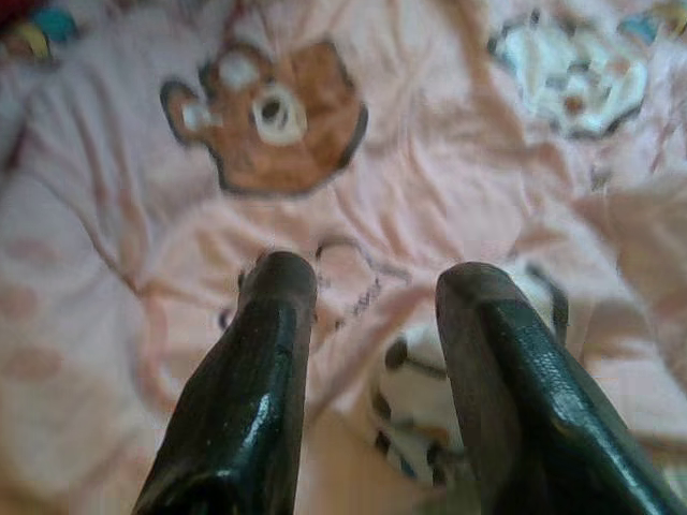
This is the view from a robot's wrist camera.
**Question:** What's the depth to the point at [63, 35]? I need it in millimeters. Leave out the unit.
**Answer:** 350

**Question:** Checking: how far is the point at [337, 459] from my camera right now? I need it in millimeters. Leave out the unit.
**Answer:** 257

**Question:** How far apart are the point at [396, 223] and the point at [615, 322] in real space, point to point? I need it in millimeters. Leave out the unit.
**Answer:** 171

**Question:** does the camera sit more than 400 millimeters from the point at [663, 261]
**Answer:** no

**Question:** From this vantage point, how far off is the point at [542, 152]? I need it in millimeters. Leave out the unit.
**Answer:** 414

